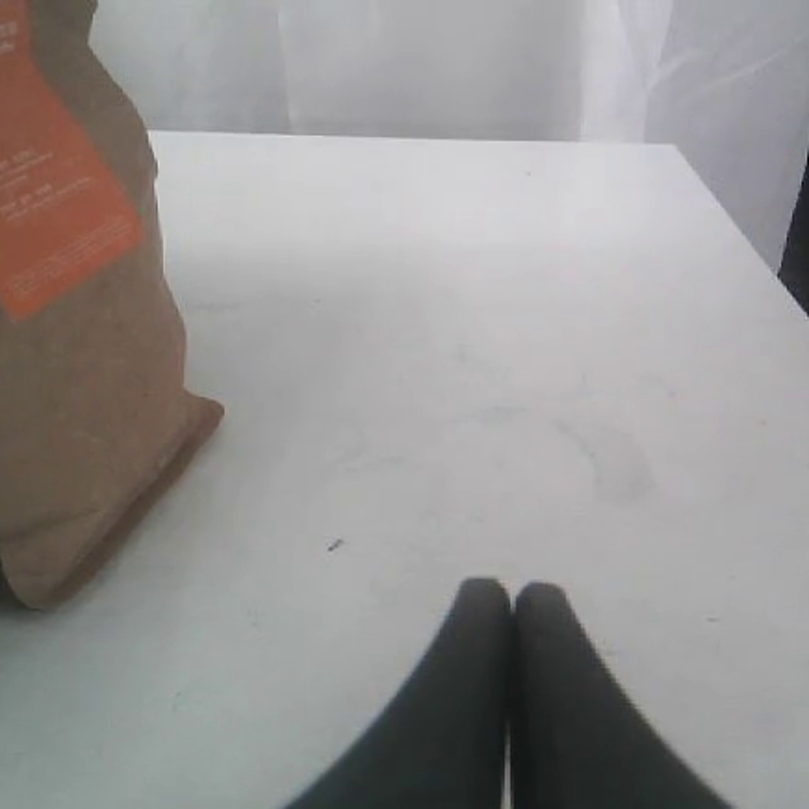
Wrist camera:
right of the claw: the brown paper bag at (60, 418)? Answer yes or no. No
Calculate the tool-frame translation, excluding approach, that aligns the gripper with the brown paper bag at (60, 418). Move 14.6 cm left and 3.8 cm down.
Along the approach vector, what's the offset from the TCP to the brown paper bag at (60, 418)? Close to 18.3 cm.
